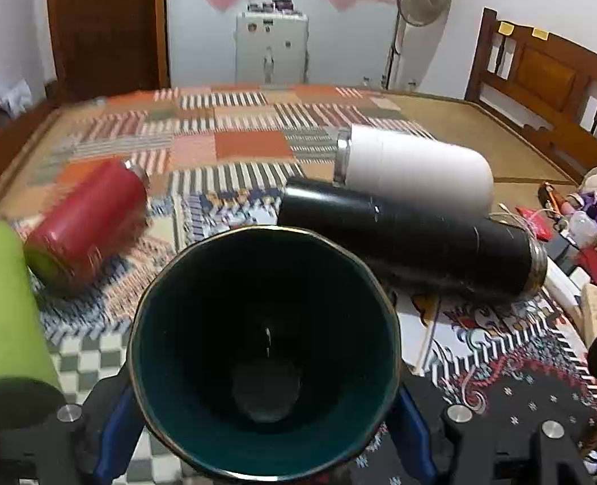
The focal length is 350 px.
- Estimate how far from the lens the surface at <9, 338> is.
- The surface at <9, 338> sits about 12.5 cm away.
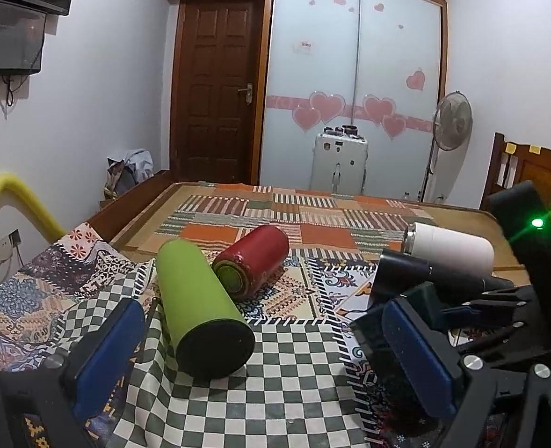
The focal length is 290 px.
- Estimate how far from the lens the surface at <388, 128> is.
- The surface at <388, 128> sits about 213.6 cm away.
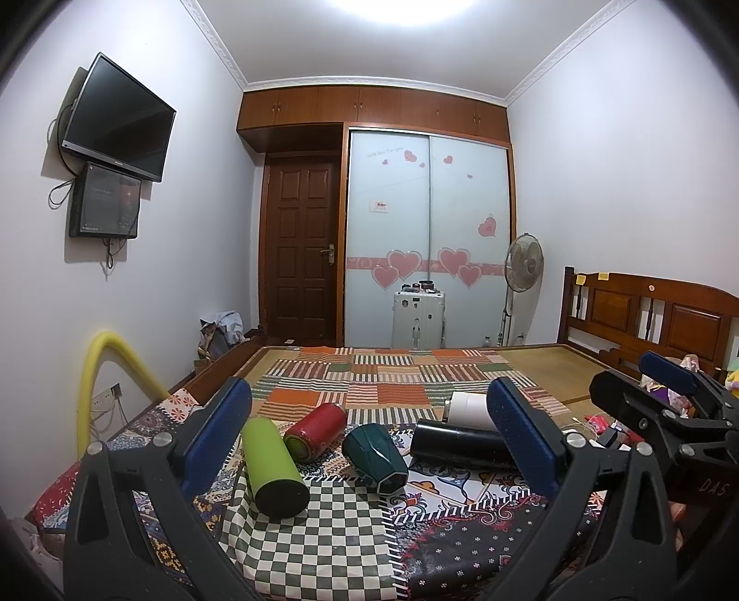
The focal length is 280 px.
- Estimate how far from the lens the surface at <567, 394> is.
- The surface at <567, 394> sits about 91.2 cm away.
